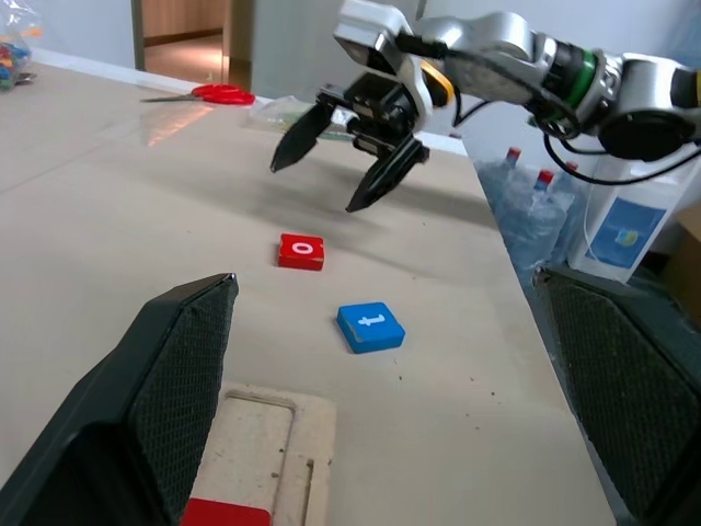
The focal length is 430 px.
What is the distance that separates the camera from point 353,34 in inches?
11.68

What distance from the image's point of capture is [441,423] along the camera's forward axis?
0.208 metres

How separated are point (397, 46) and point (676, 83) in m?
0.224

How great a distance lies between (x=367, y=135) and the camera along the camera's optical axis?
0.356 metres

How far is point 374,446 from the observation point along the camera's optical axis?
190mm

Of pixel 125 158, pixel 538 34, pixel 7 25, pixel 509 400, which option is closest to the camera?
pixel 509 400

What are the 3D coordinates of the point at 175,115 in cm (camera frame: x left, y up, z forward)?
(21.4, 18.0, 52.1)

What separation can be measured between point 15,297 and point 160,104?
40.0 cm

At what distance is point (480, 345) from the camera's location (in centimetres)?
26.5

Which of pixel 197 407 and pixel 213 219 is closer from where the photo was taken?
pixel 197 407

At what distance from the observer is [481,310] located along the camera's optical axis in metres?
0.298

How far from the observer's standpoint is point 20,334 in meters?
0.202

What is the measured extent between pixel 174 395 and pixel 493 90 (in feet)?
1.195

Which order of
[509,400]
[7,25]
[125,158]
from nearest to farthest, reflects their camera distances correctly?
[509,400]
[125,158]
[7,25]

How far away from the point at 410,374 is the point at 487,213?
10.73 inches

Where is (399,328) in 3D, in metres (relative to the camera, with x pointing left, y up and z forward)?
(-0.028, -0.038, 0.250)

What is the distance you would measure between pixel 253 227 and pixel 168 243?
0.214 feet

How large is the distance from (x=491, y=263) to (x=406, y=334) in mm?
137

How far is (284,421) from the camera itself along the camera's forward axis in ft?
0.619

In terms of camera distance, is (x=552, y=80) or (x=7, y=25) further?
(x=7, y=25)

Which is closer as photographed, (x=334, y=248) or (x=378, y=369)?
(x=378, y=369)

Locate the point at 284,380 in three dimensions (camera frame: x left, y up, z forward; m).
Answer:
(0.033, -0.058, 0.211)

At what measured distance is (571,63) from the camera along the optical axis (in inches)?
13.49
